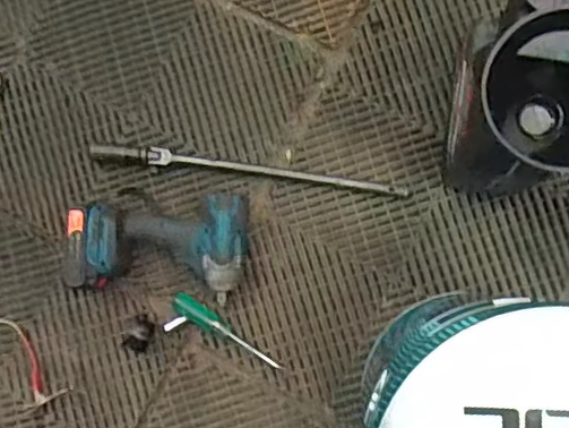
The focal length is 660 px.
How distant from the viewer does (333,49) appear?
36.31 inches

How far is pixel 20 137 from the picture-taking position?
3.124 ft

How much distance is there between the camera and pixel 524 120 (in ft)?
2.035

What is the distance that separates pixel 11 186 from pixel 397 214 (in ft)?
1.810

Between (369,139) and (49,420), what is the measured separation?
0.591 m

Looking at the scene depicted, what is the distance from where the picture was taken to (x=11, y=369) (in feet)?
3.039

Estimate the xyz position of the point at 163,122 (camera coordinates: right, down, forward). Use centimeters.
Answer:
(-17.1, -12.9, 93.3)

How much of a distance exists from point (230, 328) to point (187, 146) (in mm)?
260

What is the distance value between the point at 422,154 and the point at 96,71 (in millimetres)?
476

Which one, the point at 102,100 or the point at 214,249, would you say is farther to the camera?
the point at 102,100

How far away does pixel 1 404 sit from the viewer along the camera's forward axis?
0.918 m

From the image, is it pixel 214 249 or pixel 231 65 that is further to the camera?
pixel 231 65

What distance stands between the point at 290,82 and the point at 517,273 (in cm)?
40.5

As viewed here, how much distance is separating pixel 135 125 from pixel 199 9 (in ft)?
0.625

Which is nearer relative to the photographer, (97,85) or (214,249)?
(214,249)

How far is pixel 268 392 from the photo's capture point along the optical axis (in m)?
0.897

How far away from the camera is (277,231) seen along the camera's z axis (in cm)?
91.2

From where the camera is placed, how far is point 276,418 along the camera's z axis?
894mm

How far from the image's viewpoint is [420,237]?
0.890 meters

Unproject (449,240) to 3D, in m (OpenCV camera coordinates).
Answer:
(0.223, 0.036, 0.888)

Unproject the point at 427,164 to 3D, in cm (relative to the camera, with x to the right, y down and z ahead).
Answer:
(19.4, -6.7, 89.6)
